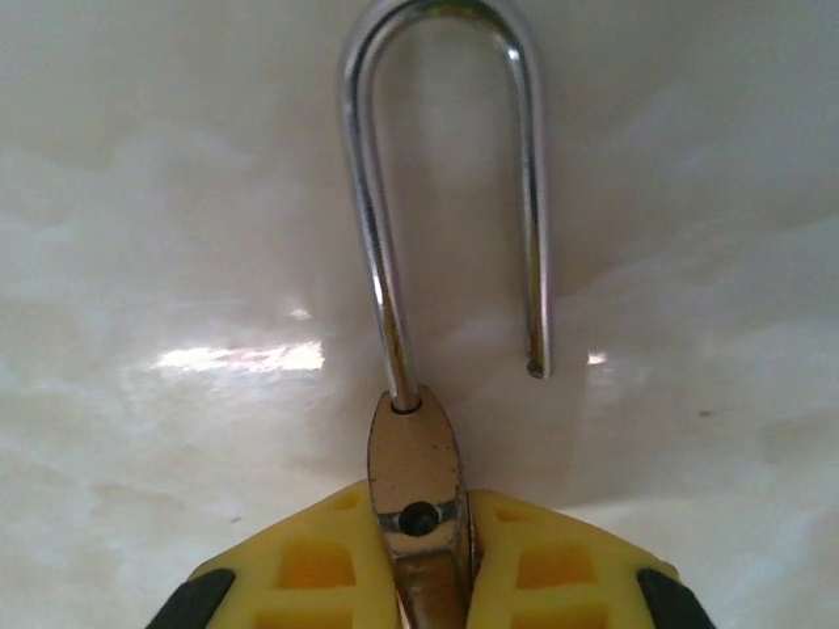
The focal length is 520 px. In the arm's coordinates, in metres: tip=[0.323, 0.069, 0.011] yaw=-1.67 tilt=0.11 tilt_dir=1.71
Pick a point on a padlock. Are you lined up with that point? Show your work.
Padlock: at (413, 459)
Spot straight below the gripper: (423, 514)
Gap right in the image ≈ -0.001 m
Gap up in the image ≈ 0.020 m
Image right, in the arm's axes = (cos(yaw), sin(yaw)) = (cos(-1.67), sin(-1.67)) = (-0.099, -0.995)
Image up, in the arm's axes = (-sin(yaw), cos(yaw)) = (0.995, -0.099)
Move = gap right × image right + gap up × image up = -0.001 × (-0.099, -0.995) + 0.020 × (0.995, -0.099) = (0.020, -0.001) m
New position = tip + move = (0.323, 0.069) + (0.020, -0.001) = (0.343, 0.068) m
Length of the move = √(0.020² + (-0.001)²) = 0.02002 m
Lined up (within 0.02 m)? 0.02002 ≥ 0.02, so no
